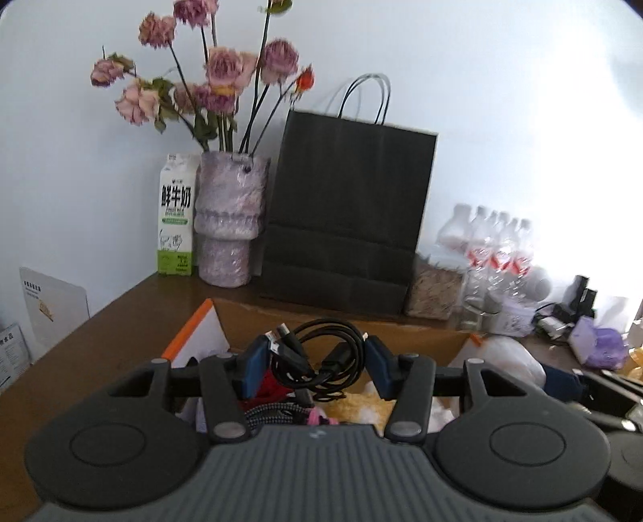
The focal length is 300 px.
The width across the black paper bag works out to two hundred sixty millimetres.
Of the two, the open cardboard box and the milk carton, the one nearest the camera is the open cardboard box.
